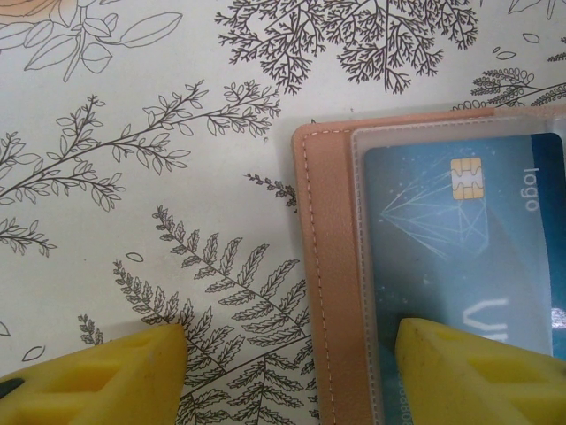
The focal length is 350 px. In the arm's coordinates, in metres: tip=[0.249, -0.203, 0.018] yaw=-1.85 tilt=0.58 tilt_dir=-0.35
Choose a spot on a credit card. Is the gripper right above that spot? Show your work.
Credit card: pixel (466, 216)
Spot straight below the gripper: (291, 334)
Gap right in the image ≈ 0.046 m
Gap up in the image ≈ 0.032 m
Image right, in the arm's axes = (cos(yaw), sin(yaw)) = (cos(-1.85), sin(-1.85)) = (-0.276, -0.961)
Image up, in the arm's axes = (-sin(yaw), cos(yaw)) = (0.961, -0.276)
Move = gap right · image right + gap up · image up = 0.046 · (-0.276, -0.961) + 0.032 · (0.961, -0.276) = (0.018, -0.053) m
Target = tip + move = (0.249, -0.203) + (0.018, -0.053) = (0.267, -0.256) m
Distance to move = √(0.018² + (-0.053)²) = 0.056 m
Lined up (within 0.02 m)? 0.056 ≥ 0.02, so no
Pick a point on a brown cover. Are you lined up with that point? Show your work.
Brown cover: pixel (321, 145)
Spot straight below the gripper: (291, 334)
Gap right in the image ≈ 0.008 m
Gap up in the image ≈ 0.052 m
Image right, in the arm's axes = (cos(yaw), sin(yaw)) = (cos(-1.85), sin(-1.85)) = (-0.276, -0.961)
Image up, in the arm's axes = (-sin(yaw), cos(yaw)) = (0.961, -0.276)
Move = gap right · image right + gap up · image up = 0.008 · (-0.276, -0.961) + 0.052 · (0.961, -0.276) = (0.048, -0.022) m
Target = tip + move = (0.249, -0.203) + (0.048, -0.022) = (0.297, -0.225) m
Distance to move = √(0.048² + (-0.022)²) = 0.053 m
Lined up (within 0.02 m)? 0.053 ≥ 0.02, so no
